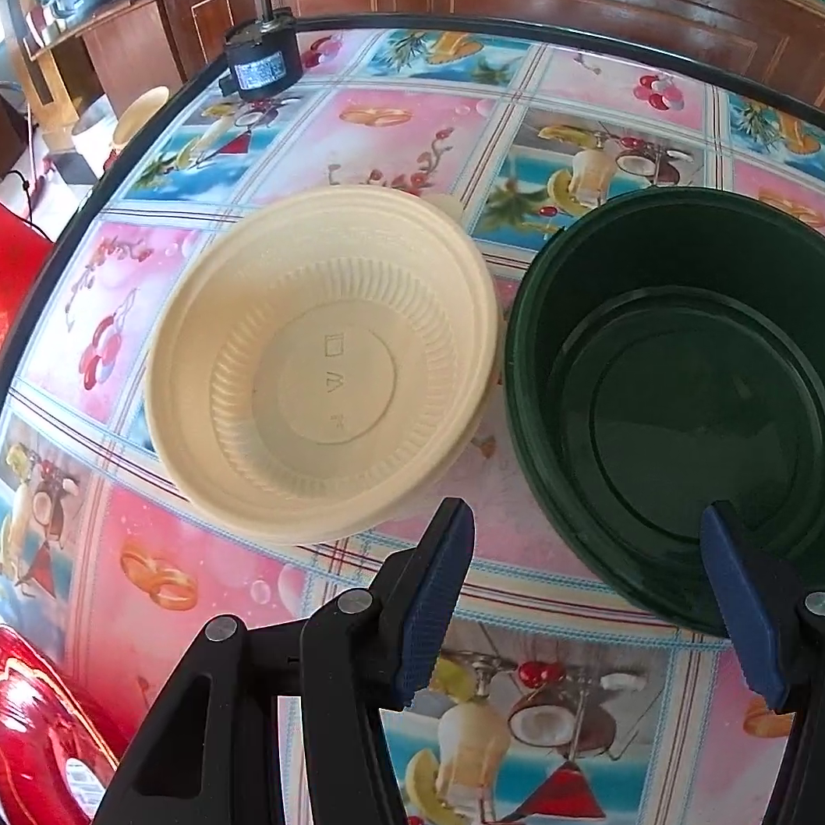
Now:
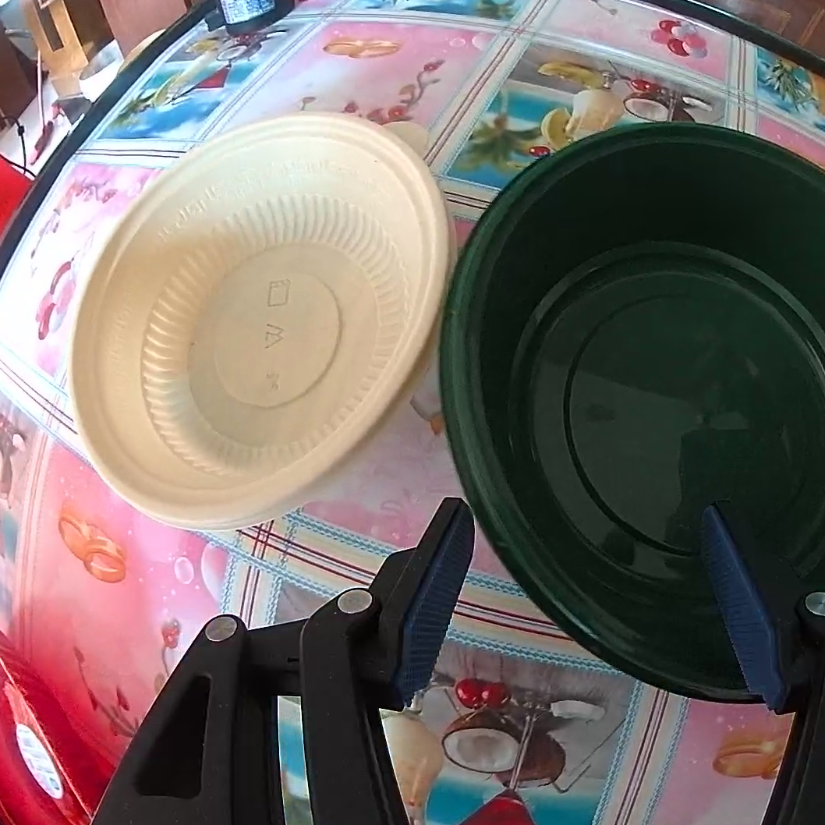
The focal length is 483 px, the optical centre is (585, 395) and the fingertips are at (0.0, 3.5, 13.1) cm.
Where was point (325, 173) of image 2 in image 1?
[371, 239]
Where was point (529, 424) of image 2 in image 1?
[564, 442]
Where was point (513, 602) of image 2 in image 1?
[564, 592]
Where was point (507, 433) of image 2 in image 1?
[552, 452]
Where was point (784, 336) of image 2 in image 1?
[770, 360]
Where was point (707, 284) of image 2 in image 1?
[704, 319]
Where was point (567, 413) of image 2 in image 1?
[593, 431]
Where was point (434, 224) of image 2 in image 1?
[482, 283]
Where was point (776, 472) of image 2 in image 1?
[769, 474]
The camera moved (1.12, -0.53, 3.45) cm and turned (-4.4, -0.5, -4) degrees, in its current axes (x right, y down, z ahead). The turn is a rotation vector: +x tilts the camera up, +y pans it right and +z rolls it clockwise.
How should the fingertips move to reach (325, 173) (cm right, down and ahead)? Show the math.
Match in image 1: (371, 239)
Lens distortion: too large to triangulate
Depth ≈ 14.3 cm
Right of the camera ≈ -9.4 cm
Down from the camera ≈ -8.1 cm
From the fingertips = (right, down, depth) − fingertips = (-9.4, -8.1, 14.3) − (0.0, 3.5, 13.1) = (-9.4, -11.6, 1.2) cm
Between the fingers? no
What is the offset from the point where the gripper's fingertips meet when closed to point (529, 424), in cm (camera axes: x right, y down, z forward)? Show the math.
Match in image 1: (564, 442)
Lens distortion: small
Without the rotation = (564, 442) rotated by (4.4, 0.5, 4) degrees = (566, 403)
Shift in x = 566 − 529 = 37 px
Pixels from centre = 566 − 585 = -19 px
Depth = (focal length × move right − pixels from centre × move ahead) / shift = (483 × 1.12 − (-19) × 3.45) / 37 = (540.96 − (-65.55)) / 37 = 606.51 / 37 = 16.4 cm
Right of the camera = (x − centre x) × depth / focal length = (529 − 585) × 16.4 / 483 = -1.9 cm
Down from the camera = (y − centre y) × depth / focal length = (424 − 395) × 16.4 / 483 = 1.0 cm
From the fingertips = (right, down, depth) − fingertips = (-1.9, 1.0, 16.4) − (0.0, 3.5, 13.1) = (-1.9, -2.5, 3.3) cm
Between the fingers? no
